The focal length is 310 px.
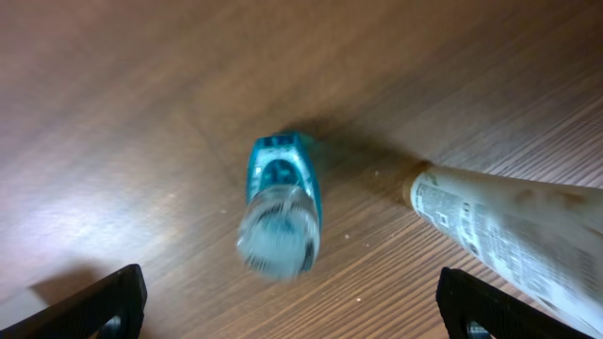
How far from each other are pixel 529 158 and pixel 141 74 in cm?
36.7

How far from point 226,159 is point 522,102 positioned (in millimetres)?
278

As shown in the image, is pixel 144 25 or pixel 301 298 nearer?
pixel 144 25

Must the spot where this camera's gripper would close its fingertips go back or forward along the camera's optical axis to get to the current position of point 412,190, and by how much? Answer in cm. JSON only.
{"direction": "forward", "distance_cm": 16.9}

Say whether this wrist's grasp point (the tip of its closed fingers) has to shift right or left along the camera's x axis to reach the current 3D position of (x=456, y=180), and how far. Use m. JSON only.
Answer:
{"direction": "right", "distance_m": 0.108}

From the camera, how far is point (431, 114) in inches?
11.00

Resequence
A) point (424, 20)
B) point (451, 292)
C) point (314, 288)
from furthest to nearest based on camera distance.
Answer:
point (314, 288) > point (424, 20) > point (451, 292)

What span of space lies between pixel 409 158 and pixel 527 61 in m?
0.135

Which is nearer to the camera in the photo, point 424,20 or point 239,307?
point 424,20

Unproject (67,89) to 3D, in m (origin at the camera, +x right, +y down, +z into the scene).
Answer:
(-0.212, -0.072, 0.278)

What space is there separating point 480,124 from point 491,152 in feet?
0.093

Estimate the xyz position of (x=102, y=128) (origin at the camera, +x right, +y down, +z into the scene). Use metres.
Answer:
(-0.183, -0.037, 0.282)

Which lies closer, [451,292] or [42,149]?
[451,292]

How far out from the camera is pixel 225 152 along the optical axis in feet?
0.935

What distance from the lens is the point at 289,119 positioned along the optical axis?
281 millimetres

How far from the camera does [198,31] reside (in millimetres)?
270

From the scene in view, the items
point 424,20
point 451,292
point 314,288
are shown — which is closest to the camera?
point 451,292

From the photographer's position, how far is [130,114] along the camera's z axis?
0.281m

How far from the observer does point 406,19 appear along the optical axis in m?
0.268

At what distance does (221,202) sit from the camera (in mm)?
292

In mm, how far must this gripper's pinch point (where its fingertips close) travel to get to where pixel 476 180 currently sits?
149

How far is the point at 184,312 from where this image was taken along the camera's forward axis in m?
0.307

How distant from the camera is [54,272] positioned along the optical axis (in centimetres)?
30.2

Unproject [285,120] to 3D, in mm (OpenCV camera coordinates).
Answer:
(-13, -44, 281)

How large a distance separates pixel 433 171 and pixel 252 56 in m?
0.184

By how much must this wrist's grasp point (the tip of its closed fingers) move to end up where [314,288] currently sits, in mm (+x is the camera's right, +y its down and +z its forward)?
(16, 85, 209)

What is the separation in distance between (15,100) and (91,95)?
0.071m
